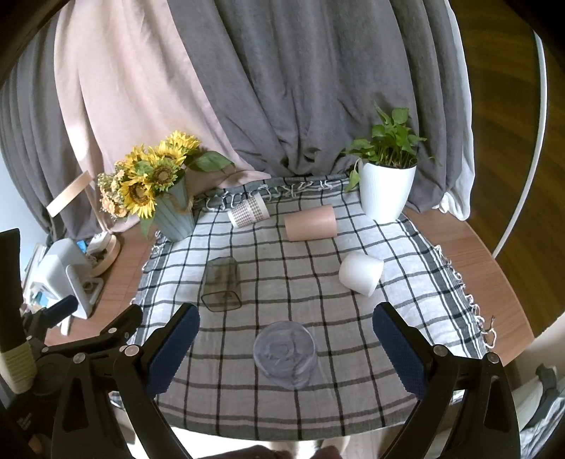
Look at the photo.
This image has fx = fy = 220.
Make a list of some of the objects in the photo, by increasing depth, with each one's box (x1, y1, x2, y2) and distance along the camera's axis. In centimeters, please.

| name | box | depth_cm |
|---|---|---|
| clear plastic cup | [253, 321, 317, 390] | 20.0 |
| checkered tablecloth | [133, 179, 485, 440] | 27.2 |
| white cup | [339, 251, 384, 297] | 33.9 |
| gray transparent cup | [201, 257, 242, 312] | 34.3 |
| yellow sunflower bouquet | [97, 131, 233, 228] | 35.5 |
| green potted plant | [342, 104, 427, 224] | 40.1 |
| white plant pot | [359, 161, 416, 224] | 43.7 |
| pink cup | [285, 205, 337, 242] | 44.9 |
| patterned paper cup | [228, 192, 270, 228] | 52.1 |

